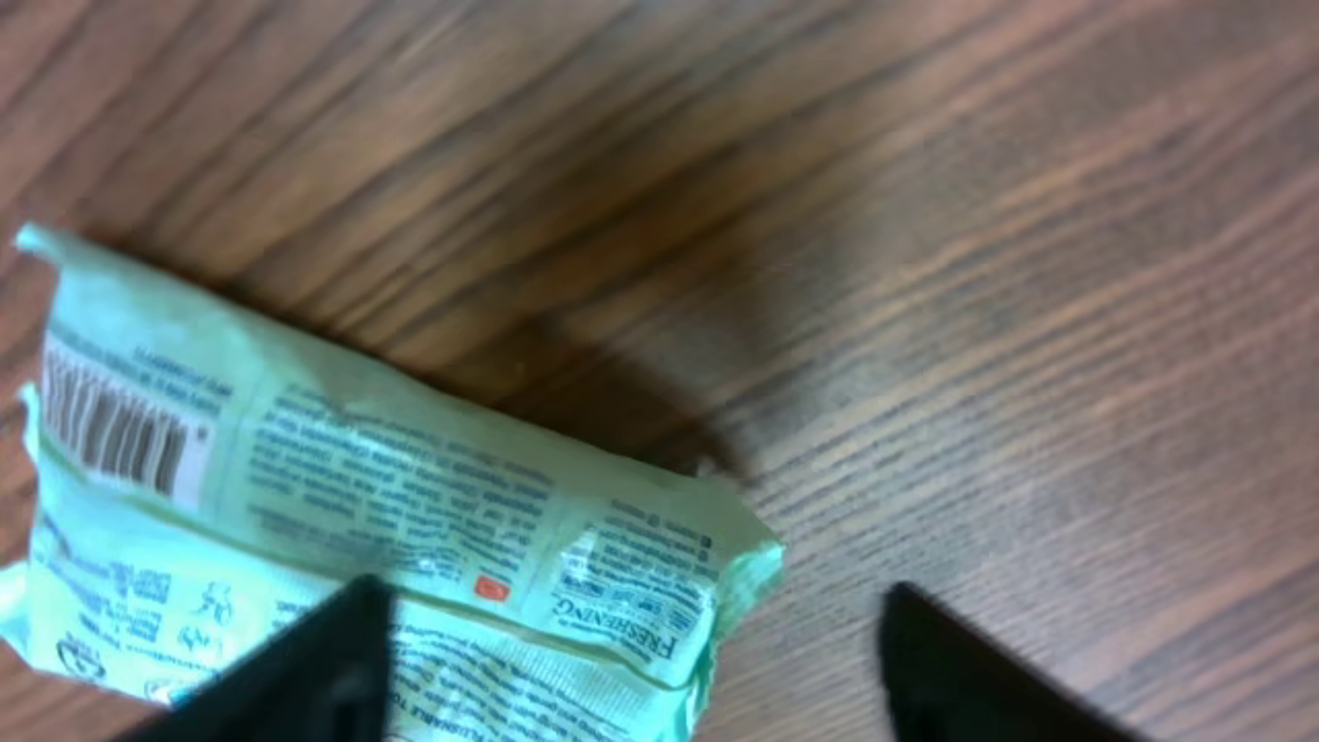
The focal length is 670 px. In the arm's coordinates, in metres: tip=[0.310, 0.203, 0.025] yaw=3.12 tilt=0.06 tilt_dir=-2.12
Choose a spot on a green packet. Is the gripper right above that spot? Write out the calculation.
Green packet: pixel (258, 470)
Where the gripper would land: (650, 584)
Offset right in the image ≈ -0.057 m
Offset up in the image ≈ 0.017 m
Image right, in the arm's axes = (cos(yaw), sin(yaw)) = (cos(3.12), sin(3.12)) = (-1.000, 0.022)
Image up, in the arm's axes = (-sin(yaw), cos(yaw)) = (-0.022, -1.000)
Move = offset right × image right + offset up × image up = -0.057 × (-1.000, 0.022) + 0.017 × (-0.022, -1.000) = (0.057, -0.018) m
New position = tip + move = (0.310, 0.203) + (0.057, -0.018) = (0.367, 0.185) m
Distance to move = √(0.057² + (-0.018)²) = 0.060 m
Lined up (within 0.02 m)? 0.060 ≥ 0.02, so no
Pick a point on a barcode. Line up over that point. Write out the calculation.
Barcode: pixel (130, 440)
Where the gripper would land: (650, 584)
Offset right in the image ≈ -0.076 m
Offset up in the image ≈ 0.021 m
Image right, in the arm's axes = (cos(yaw), sin(yaw)) = (cos(3.12), sin(3.12)) = (-1.000, 0.022)
Image up, in the arm's axes = (-sin(yaw), cos(yaw)) = (-0.022, -1.000)
Move = offset right × image right + offset up × image up = -0.076 × (-1.000, 0.022) + 0.021 × (-0.022, -1.000) = (0.076, -0.023) m
New position = tip + move = (0.310, 0.203) + (0.076, -0.023) = (0.386, 0.180) m
Distance to move = √(0.076² + (-0.023)²) = 0.079 m
Lined up before moving (within 0.02 m)? 0.079 ≥ 0.02, so no
